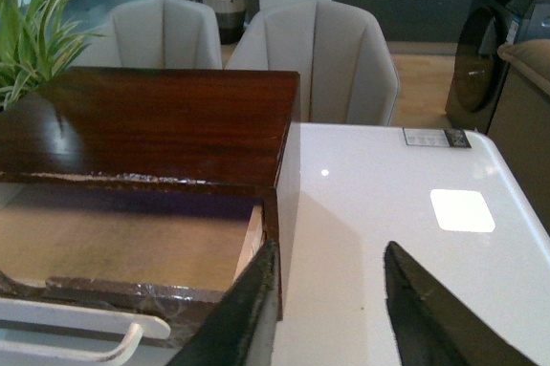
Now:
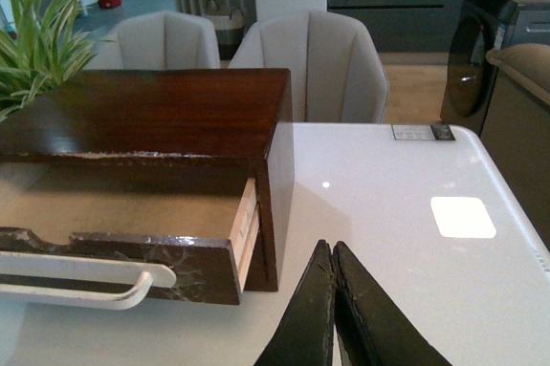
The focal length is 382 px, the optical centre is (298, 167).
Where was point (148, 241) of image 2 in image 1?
[139, 292]
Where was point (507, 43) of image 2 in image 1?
[520, 38]
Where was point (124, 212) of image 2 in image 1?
[114, 236]
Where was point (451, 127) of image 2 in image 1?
[466, 132]
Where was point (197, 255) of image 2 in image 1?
[195, 309]
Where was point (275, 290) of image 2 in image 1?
[280, 318]
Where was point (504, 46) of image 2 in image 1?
[517, 41]
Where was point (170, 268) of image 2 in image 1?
[164, 319]
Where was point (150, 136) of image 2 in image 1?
[143, 154]
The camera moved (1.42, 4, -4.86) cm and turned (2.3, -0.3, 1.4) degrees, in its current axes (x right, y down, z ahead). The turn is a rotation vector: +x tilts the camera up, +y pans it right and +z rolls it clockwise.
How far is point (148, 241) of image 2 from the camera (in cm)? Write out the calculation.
In image 1: (139, 292)
Lens distortion: small
With the camera's turn undone = (139, 292) rotated by (-2.3, 0.3, -1.4) degrees = (142, 313)
Shift in y = 313 - 241 = 72 px
Pixels from centre = 313 - 167 = 146 px
Depth = (focal length × move down - pixels from centre × move ahead) / shift = (382 × 4 - 146 × (-4.86)) / 72 = (1528 - (-709.56)) / 72 = 2237.56 / 72 = 31.1 cm
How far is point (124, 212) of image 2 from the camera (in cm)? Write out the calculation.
In image 1: (114, 236)
Lens distortion: small
With the camera's turn undone = (114, 236) rotated by (-2.3, 0.3, -1.4) degrees = (117, 256)
Shift in y = 256 - 212 = 44 px
Pixels from centre = 256 - 167 = 89 px
Depth = (focal length × move down - pixels from centre × move ahead) / shift = (382 × 4 - 89 × (-4.86)) / 44 = (1528 - (-432.54)) / 44 = 1960.54 / 44 = 44.6 cm
